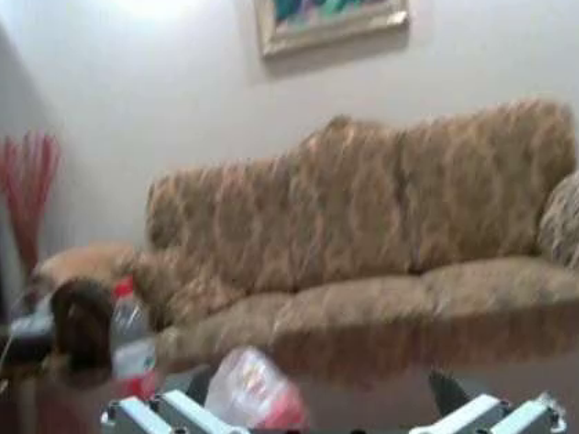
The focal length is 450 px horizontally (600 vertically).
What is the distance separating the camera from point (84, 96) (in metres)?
2.692

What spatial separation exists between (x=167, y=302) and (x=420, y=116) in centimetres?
146.6

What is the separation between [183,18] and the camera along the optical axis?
2573 millimetres

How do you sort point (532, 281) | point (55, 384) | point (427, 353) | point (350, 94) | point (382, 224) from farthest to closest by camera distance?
point (350, 94) > point (382, 224) > point (532, 281) > point (55, 384) > point (427, 353)

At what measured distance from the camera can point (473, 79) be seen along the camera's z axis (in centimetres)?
233.4

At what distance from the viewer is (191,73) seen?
2.579 m

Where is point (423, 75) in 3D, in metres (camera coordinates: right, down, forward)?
(0.705, -0.558, 2.376)

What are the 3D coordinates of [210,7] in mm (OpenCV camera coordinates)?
(-443, -880, 2545)

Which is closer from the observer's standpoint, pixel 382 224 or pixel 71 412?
pixel 71 412

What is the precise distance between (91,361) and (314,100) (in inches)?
58.03

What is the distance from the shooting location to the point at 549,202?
1.910 m

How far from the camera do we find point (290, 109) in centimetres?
249.8

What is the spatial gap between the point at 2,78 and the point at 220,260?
1746 mm

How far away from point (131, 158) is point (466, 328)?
2.168 m

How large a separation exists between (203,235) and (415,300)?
111.2 cm

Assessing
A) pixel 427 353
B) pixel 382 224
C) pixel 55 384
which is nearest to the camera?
pixel 427 353

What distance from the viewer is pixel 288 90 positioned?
249.5cm

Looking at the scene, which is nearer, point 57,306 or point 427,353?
point 427,353

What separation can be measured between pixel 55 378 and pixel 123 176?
5.115ft

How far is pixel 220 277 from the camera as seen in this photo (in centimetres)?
218.2

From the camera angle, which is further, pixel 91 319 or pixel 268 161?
pixel 268 161

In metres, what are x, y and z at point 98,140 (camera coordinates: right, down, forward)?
(-1.139, -0.342, 2.689)

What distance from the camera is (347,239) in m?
2.096
